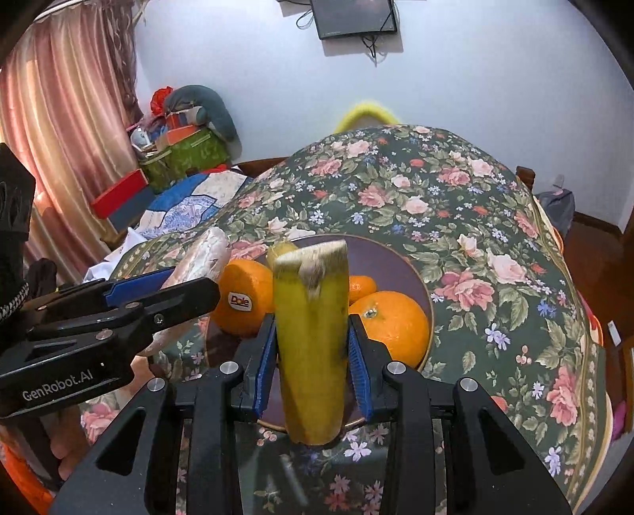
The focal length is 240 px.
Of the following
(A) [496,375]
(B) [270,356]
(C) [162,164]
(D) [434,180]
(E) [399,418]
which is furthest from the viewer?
(C) [162,164]

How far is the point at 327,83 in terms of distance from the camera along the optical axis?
1.073m

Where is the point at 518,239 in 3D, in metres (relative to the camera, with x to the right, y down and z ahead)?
(0.284, -0.033, 0.243)

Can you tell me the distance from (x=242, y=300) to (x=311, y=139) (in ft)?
4.654

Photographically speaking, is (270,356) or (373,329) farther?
(373,329)

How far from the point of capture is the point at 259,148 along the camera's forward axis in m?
1.513

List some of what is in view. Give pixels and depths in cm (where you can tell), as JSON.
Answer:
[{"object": "pomelo segment", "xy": [202, 253], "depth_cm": 12.7}, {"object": "pink curtain", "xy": [59, 99]}, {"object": "small mandarin", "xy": [363, 287], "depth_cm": 18.8}]

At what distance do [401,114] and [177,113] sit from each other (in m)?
1.390

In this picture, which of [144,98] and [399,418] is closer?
[399,418]

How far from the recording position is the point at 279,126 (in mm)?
1352

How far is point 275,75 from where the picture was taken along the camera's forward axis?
111.1cm

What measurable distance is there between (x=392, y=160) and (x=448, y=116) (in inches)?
38.28

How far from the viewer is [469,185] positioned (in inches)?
13.39

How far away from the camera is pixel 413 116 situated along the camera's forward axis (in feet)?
3.437

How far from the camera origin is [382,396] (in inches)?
2.63

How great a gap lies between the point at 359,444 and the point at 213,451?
0.395 feet

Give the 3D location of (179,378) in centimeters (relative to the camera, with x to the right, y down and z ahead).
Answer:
(-12.0, 10.7, 18.5)

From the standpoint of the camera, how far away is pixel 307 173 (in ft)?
1.578
